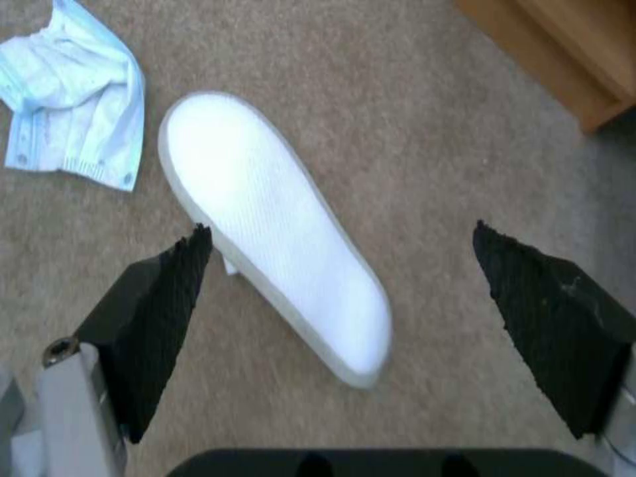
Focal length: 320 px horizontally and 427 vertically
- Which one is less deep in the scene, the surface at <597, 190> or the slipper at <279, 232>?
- It's the slipper at <279, 232>.
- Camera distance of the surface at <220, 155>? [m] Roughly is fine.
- Depth: 0.27 metres.
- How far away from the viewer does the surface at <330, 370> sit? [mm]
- It's about 303 millimetres away.
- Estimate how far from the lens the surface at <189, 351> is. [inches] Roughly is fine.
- Depth: 10 inches.
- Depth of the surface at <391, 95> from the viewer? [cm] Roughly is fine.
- I'd say 40 centimetres.
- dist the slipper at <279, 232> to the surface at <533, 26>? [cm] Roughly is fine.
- 43 centimetres or so.
